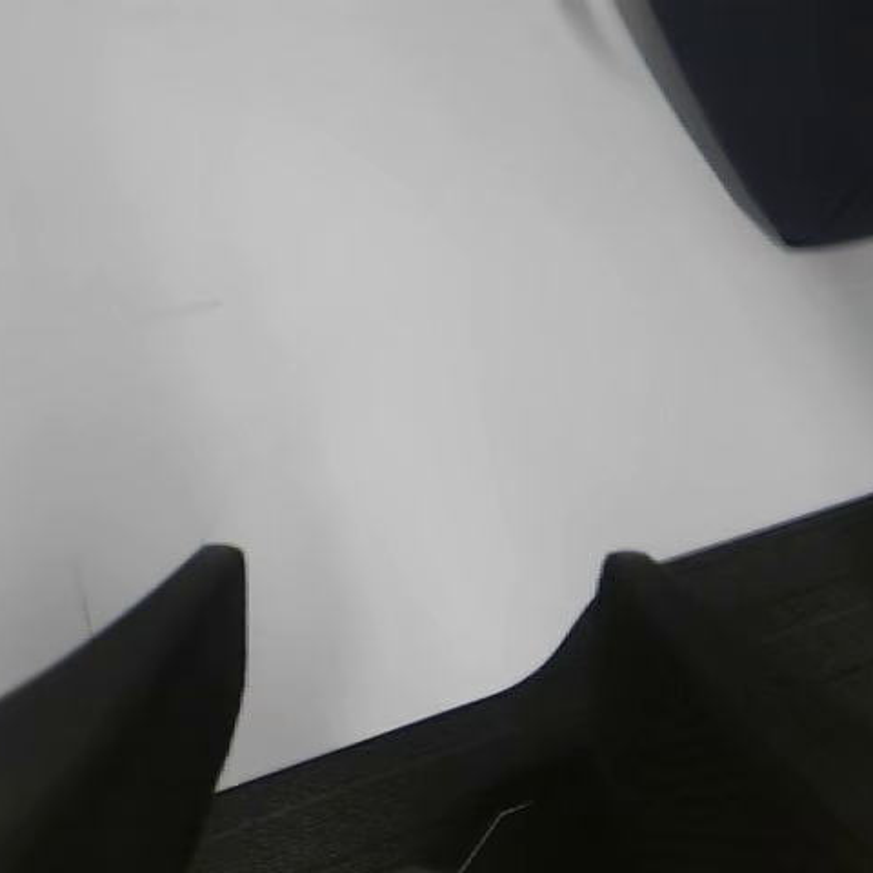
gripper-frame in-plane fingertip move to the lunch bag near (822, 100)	17 cm right, 6 cm up
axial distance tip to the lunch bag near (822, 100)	30 cm
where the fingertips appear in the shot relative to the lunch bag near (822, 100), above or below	below
